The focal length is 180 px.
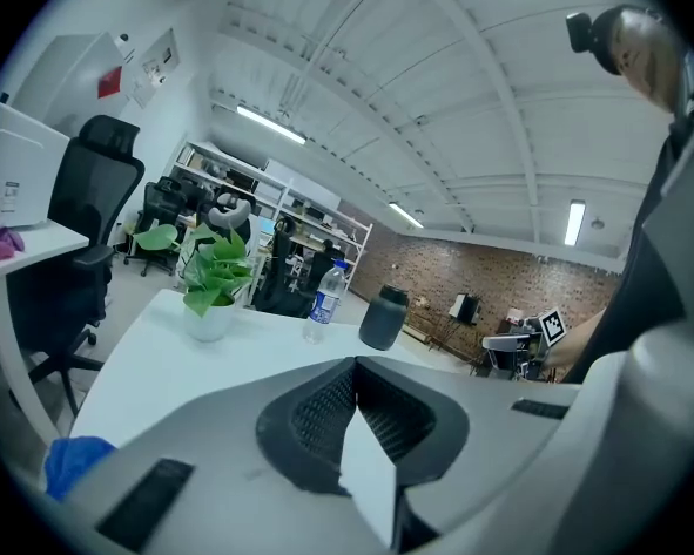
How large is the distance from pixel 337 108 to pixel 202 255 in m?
2.81

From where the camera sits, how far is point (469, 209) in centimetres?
298.6

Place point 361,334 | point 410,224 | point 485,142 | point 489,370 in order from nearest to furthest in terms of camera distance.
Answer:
point 361,334, point 485,142, point 489,370, point 410,224

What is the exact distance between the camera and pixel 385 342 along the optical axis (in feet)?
1.92

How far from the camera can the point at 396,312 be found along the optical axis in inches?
22.97

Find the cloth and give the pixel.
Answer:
(75, 464)

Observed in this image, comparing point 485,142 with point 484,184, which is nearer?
point 485,142

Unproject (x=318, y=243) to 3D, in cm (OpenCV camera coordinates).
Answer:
(-56.6, -68.0, 344.9)

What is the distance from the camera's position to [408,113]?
1562 mm

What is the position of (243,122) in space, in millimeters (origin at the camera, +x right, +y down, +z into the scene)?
(-2014, -2937, 2369)

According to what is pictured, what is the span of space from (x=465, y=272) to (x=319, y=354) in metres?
4.19

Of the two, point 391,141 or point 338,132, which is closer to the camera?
point 391,141

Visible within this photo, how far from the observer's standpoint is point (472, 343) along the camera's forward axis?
303.4 centimetres

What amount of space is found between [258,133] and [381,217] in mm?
3674

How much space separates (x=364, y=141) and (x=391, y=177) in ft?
3.37

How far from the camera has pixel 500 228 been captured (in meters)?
2.99

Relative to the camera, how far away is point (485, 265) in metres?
3.25

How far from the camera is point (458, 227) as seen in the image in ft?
12.96
